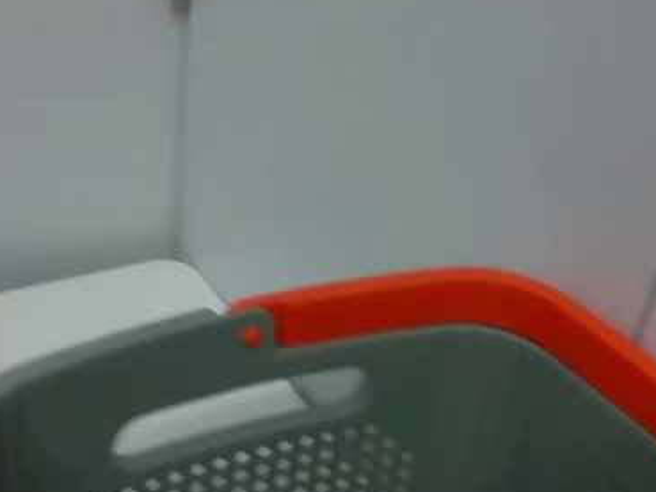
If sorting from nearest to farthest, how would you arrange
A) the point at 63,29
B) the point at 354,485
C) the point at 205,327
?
the point at 205,327 < the point at 354,485 < the point at 63,29

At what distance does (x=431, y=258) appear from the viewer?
540mm

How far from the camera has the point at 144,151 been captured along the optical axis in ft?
2.50

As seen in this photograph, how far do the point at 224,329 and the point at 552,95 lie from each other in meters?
0.17

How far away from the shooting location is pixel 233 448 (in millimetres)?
444

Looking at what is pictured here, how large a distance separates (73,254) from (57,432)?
1.359ft

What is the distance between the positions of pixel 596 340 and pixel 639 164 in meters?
0.07

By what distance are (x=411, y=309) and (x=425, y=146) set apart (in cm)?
10.7

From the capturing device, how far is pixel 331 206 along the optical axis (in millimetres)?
615

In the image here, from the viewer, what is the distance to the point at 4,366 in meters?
0.66

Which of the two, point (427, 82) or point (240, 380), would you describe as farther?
point (427, 82)

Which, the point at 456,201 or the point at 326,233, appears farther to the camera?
the point at 326,233

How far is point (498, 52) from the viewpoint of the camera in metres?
0.47

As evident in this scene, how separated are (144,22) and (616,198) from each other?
1.271 feet

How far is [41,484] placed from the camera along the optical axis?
0.39m

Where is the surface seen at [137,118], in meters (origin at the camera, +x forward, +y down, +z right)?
(0.745, -0.089, -0.132)

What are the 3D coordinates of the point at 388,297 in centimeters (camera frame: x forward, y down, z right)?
(44.5, 2.1, 2.5)

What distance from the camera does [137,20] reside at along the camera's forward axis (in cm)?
70.5

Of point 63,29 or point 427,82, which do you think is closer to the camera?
point 427,82

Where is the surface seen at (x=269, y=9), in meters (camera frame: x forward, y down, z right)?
(0.633, -0.138, -0.034)

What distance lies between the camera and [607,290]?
439 mm

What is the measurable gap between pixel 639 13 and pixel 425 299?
139mm

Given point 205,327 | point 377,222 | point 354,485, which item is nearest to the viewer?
point 205,327
